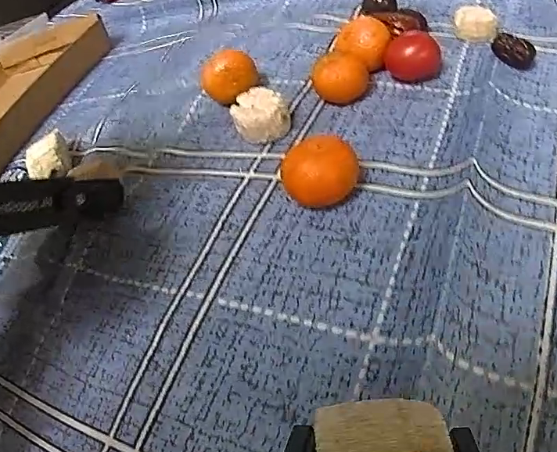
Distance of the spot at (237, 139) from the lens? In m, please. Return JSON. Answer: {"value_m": 0.267}
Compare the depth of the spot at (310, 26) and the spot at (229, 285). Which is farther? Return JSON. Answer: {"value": "spot at (310, 26)"}
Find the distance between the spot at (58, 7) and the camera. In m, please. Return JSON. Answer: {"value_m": 1.236}
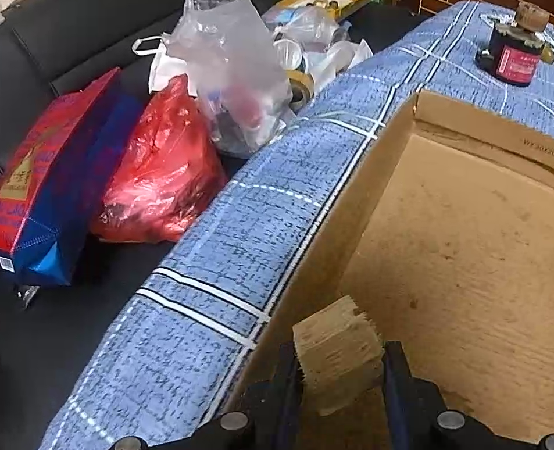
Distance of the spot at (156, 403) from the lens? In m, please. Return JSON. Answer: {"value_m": 0.135}
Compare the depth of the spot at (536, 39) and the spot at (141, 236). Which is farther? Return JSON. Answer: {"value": "spot at (141, 236)"}
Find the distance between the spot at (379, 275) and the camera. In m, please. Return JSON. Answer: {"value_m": 0.172}
